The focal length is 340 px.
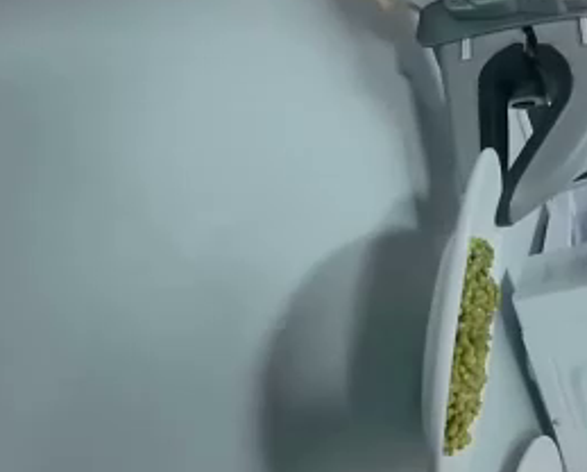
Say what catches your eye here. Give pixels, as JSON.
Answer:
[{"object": "plate", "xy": [440, 352]}]

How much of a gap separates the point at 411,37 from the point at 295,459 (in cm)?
29.2

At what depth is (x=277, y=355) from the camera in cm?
11.0

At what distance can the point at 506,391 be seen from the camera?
0.205 m

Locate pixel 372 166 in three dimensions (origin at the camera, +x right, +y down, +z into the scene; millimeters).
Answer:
(38, -36, 175)

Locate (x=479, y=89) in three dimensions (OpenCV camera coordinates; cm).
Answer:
(9.0, -8.2, 16.2)

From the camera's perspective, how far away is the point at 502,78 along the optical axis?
16.4cm

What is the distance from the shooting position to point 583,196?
43.7cm

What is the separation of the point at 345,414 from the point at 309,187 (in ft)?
0.291

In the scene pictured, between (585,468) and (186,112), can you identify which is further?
(585,468)

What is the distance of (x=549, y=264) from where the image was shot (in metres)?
0.223

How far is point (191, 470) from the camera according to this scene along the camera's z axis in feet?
0.271

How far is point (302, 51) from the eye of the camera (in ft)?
0.537

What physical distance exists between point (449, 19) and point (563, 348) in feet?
0.779

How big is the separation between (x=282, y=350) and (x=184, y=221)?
0.161 ft

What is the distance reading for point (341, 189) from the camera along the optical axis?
15.4 centimetres

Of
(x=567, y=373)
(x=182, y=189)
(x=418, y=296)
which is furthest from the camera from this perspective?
(x=567, y=373)

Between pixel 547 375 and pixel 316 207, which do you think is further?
pixel 547 375
